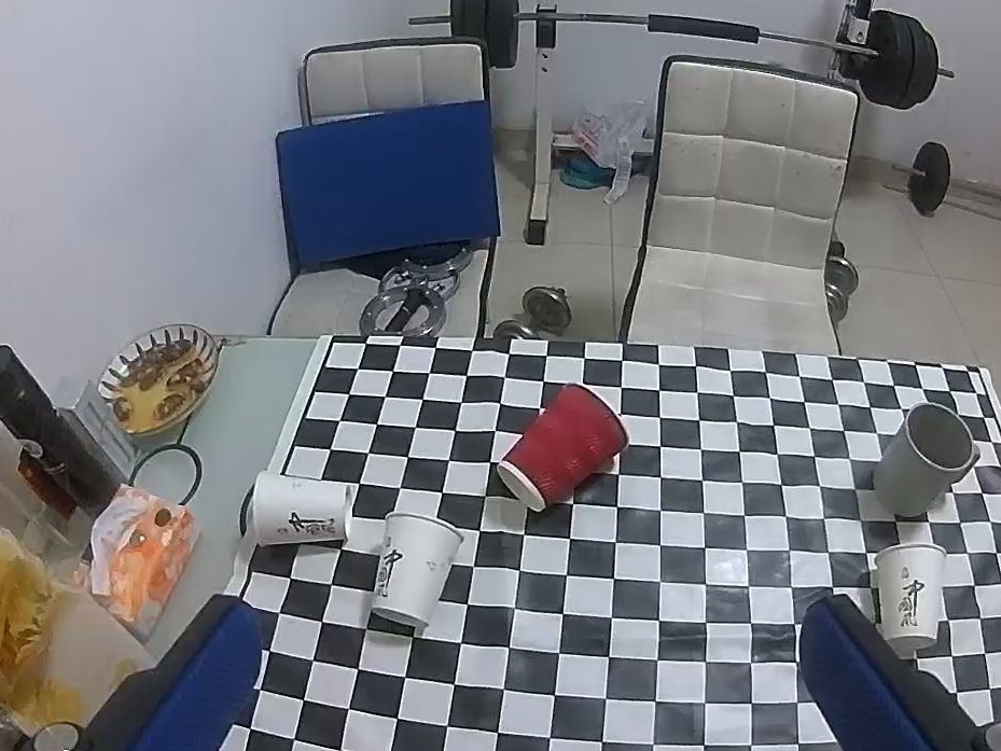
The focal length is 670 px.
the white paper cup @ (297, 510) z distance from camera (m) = 0.591
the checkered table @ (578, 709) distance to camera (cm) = 52.8
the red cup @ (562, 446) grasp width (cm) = 7.9
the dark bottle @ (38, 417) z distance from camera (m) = 0.494
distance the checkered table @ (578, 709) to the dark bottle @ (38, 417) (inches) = 21.9
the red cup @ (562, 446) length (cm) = 12.2
